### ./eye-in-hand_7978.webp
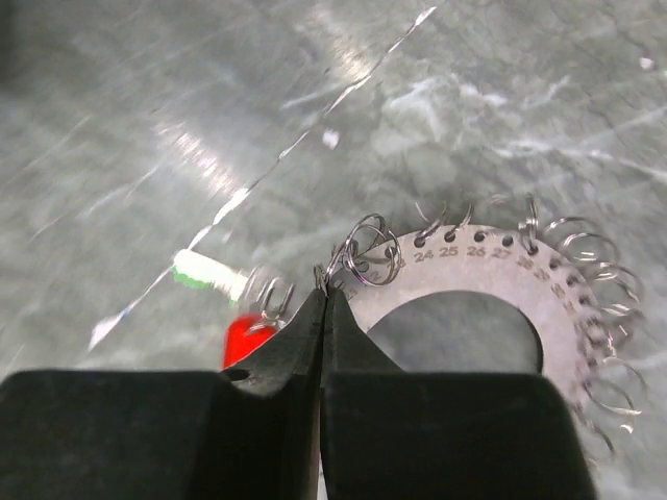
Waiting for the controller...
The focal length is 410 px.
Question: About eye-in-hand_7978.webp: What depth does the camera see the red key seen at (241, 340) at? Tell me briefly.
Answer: Approximately 0.176 metres.

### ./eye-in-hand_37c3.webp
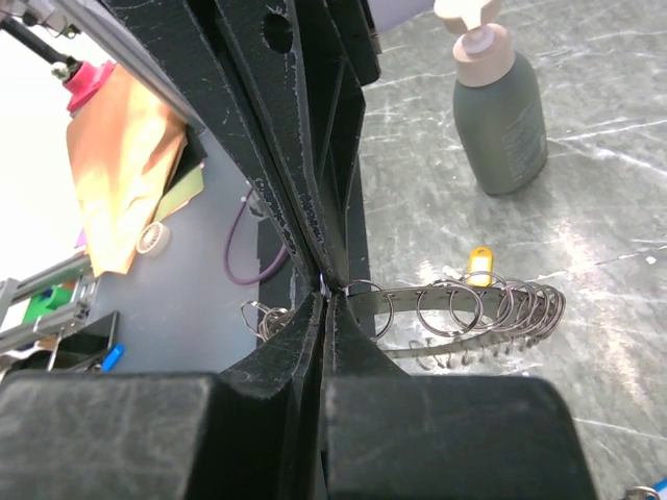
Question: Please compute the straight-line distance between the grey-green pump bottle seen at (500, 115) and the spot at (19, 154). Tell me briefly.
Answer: Roughly 1.394 metres.

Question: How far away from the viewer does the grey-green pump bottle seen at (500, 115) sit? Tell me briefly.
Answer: Looks like 0.348 metres.

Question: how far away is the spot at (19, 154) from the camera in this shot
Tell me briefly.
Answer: Depth: 1.201 metres.

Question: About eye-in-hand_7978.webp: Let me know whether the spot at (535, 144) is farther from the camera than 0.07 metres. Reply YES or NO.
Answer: YES.

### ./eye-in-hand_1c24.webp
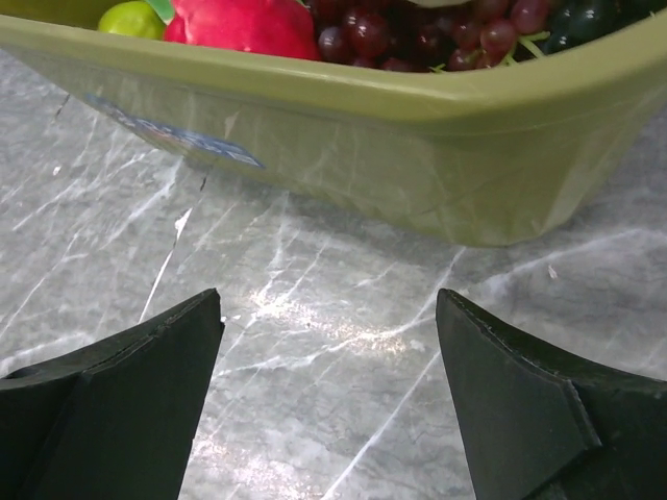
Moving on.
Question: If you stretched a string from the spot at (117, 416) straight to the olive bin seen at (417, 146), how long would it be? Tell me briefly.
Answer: Roughly 0.099 metres in a straight line.

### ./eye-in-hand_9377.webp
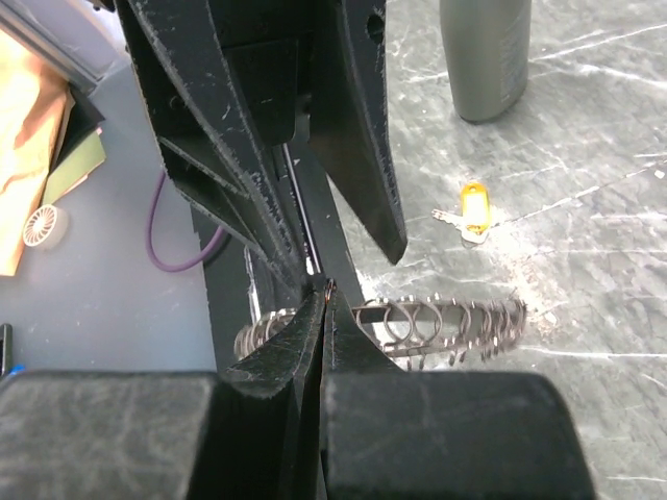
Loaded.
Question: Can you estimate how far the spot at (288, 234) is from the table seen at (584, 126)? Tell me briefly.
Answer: My estimate is 0.332 metres.

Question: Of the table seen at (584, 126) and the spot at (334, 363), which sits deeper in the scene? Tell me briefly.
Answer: The table seen at (584, 126) is the more distant one.

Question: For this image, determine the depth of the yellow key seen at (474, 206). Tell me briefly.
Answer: The yellow key seen at (474, 206) sits about 0.357 metres away.

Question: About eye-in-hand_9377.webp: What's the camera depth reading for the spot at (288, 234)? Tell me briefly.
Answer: 0.133 metres or so.

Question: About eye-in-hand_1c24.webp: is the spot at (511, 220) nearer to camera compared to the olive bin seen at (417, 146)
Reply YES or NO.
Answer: NO.

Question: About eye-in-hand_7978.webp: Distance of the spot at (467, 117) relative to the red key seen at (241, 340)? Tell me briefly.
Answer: Roughly 0.131 metres in a straight line.

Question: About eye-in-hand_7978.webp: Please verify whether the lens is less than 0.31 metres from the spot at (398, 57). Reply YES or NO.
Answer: YES.

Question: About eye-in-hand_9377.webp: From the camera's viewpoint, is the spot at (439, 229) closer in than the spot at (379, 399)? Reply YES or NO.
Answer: NO.

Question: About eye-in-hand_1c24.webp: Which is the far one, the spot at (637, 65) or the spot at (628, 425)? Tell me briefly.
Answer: My answer is the spot at (637, 65).

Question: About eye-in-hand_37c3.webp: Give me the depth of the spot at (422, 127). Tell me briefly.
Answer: I'd estimate 0.541 metres.

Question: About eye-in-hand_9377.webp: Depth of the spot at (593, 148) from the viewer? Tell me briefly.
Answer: It's about 0.342 metres away.

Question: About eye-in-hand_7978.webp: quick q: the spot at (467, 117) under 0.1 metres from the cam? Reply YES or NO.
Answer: NO.

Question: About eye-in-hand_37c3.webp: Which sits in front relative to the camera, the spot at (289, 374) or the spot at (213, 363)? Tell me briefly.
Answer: The spot at (289, 374) is in front.

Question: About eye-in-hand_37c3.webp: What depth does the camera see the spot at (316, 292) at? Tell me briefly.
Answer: Roughly 0.139 metres from the viewpoint.

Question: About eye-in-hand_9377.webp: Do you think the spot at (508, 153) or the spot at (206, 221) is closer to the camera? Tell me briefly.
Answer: Pretty sure it's the spot at (508, 153).

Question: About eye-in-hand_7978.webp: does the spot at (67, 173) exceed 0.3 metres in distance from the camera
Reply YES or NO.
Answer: NO.

